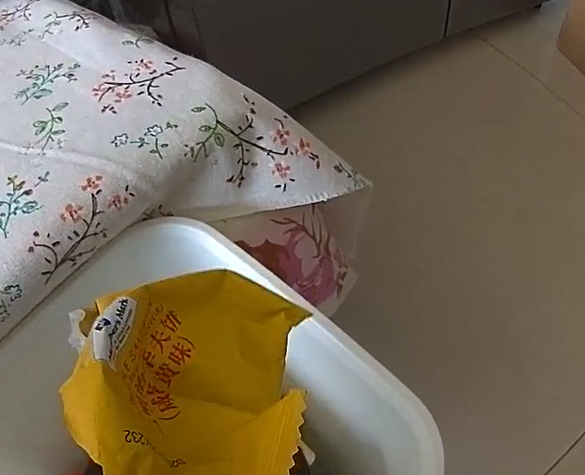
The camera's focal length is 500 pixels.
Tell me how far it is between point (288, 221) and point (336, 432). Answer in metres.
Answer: ~0.140 metres
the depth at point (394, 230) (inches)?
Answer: Point (394, 230) sits about 23.3 inches away.
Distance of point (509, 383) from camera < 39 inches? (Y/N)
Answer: Y
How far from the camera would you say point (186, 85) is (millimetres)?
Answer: Close to 278 millimetres.
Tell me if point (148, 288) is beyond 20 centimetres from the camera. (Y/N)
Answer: N
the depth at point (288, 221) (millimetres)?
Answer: It's 330 millimetres away.
